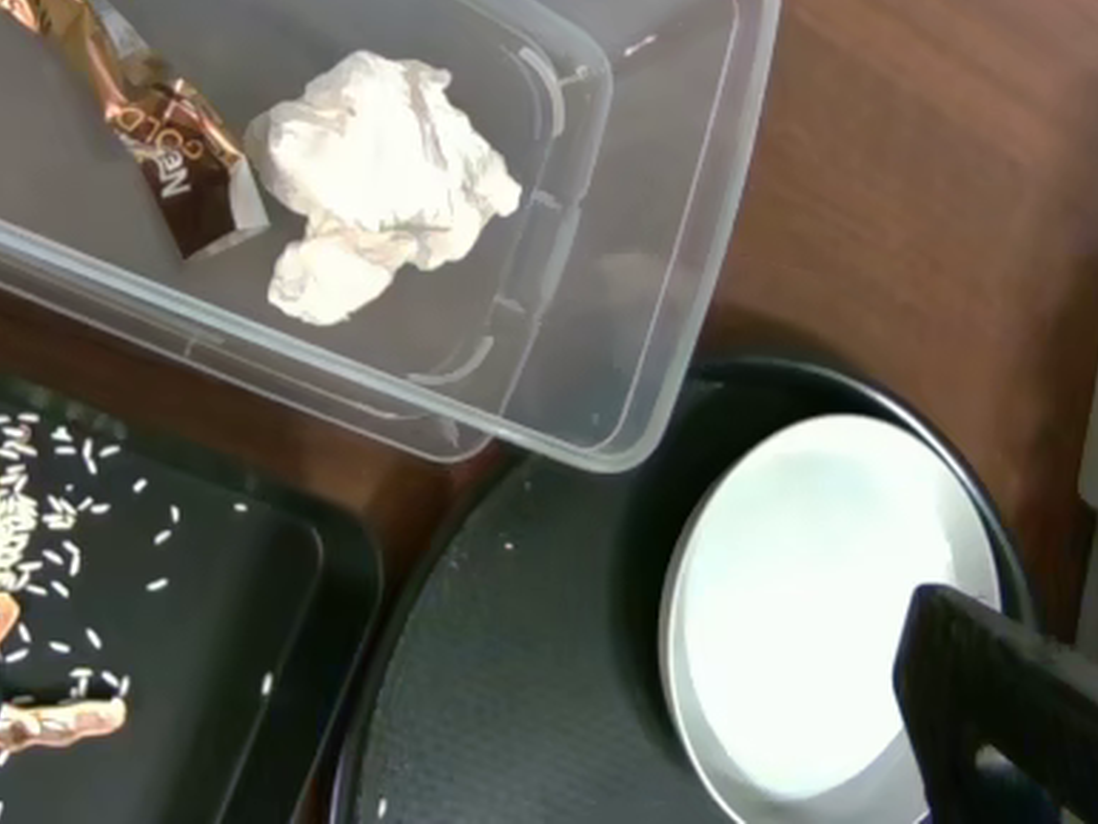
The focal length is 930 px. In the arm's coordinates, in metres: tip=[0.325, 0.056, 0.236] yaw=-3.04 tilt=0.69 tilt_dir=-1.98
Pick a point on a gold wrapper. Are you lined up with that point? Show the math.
Gold wrapper: at (163, 124)
Spot straight below the gripper: (187, 491)
Error right in the image ≈ -0.017 m
Error up in the image ≈ 0.119 m
Image right, in the arm's axes = (cos(yaw), sin(yaw)) = (cos(-3.04), sin(-3.04)) = (-0.995, -0.101)
Image up, in the arm's axes = (-sin(yaw), cos(yaw)) = (0.101, -0.995)
Move = error right * image right + error up * image up = -0.017 * (-0.995, -0.101) + 0.119 * (0.101, -0.995) = (0.029, -0.117) m
Goal = tip + move = (0.325, 0.056) + (0.029, -0.117) = (0.354, -0.061) m
Distance to move = sqrt(0.029^2 + (-0.117)^2) = 0.121 m
Lined up (within 0.02 m)? 0.121 >= 0.02, so no
